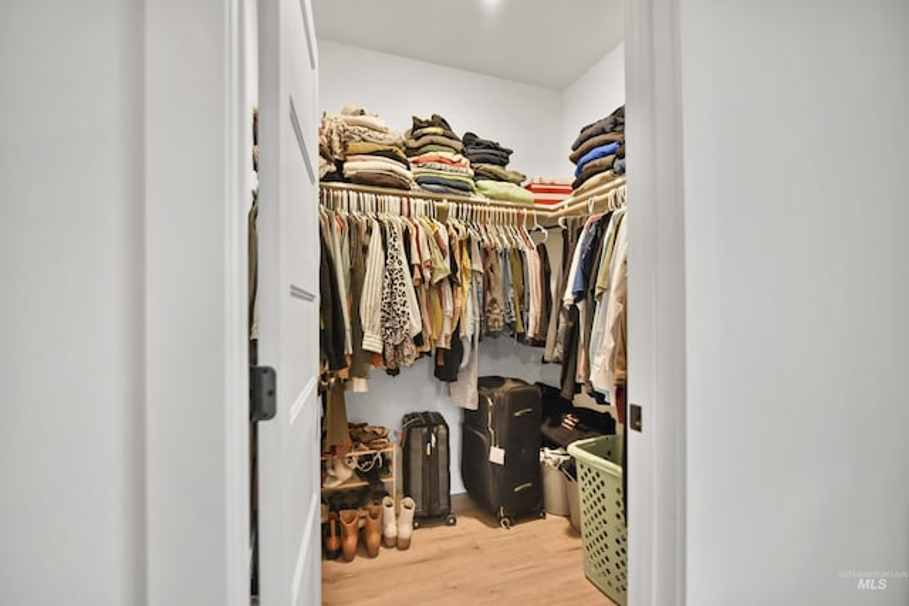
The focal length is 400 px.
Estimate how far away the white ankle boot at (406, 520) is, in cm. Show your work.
Edges: (407, 497), (404, 550)
Physical size ≈ 27.6 cm
Size in pixels = √((407 - 404)² + (550 - 497)²) = 53 px
Depth = focal length · physical size / size in pixels = 400 · 27.6 / 53 = 208.3 cm
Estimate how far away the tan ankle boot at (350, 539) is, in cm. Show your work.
Edges: (349, 509), (349, 562)
Physical size ≈ 25.7 cm
Size in pixels = 562 - 509 = 53 px
Depth = focal length · physical size / size in pixels = 400 · 25.7 / 53 = 194.0 cm
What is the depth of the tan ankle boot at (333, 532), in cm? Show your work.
Edges: (331, 511), (333, 559)
Physical size ≈ 23.5 cm
Size in pixels = √((333 - 331)² + (559 - 511)²) = 48 px
Depth = focal length · physical size / size in pixels = 400 · 23.5 / 48 = 195.8 cm
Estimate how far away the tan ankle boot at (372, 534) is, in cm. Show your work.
Edges: (373, 504), (373, 557)
Physical size ≈ 26.8 cm
Size in pixels = 557 - 504 = 53 px
Depth = focal length · physical size / size in pixels = 400 · 26.8 / 53 = 202.3 cm
